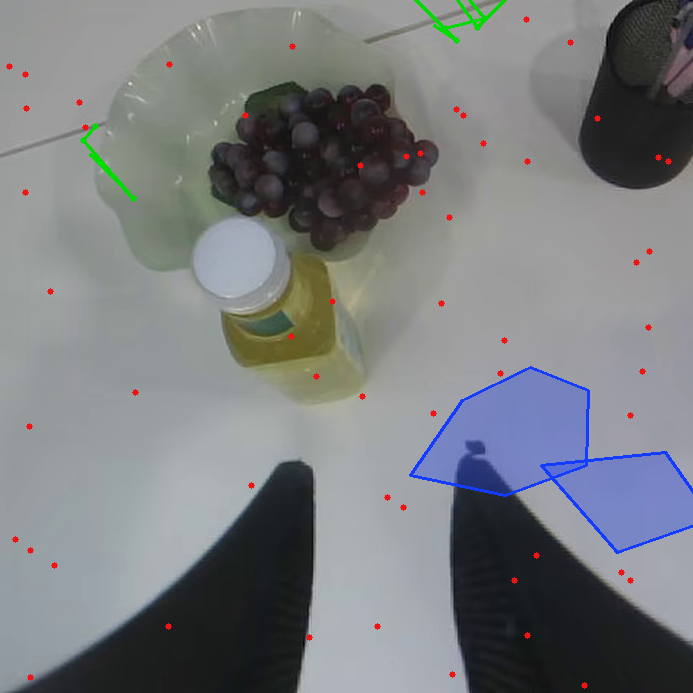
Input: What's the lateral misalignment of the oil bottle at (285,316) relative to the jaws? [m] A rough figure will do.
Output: Left: 0.04 m
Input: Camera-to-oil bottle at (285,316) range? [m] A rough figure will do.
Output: 0.34 m
